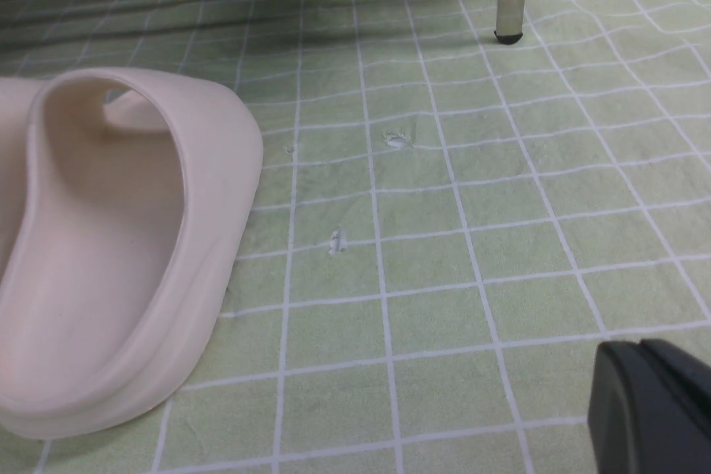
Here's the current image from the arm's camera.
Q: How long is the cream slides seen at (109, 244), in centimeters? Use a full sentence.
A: A ruler laid along the cream slides seen at (109, 244) would read about 18.9 centimeters.
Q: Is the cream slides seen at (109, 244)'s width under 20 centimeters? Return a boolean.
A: True
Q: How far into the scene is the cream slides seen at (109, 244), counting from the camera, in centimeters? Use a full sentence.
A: From the lens, the cream slides seen at (109, 244) is about 31.6 centimeters away.
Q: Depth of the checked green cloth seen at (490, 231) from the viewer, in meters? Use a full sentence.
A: From the lens, the checked green cloth seen at (490, 231) is about 0.328 meters away.
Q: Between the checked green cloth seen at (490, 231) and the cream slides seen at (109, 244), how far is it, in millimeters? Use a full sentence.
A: The vector from the cream slides seen at (109, 244) to the checked green cloth seen at (490, 231) has a length of 204 millimeters.
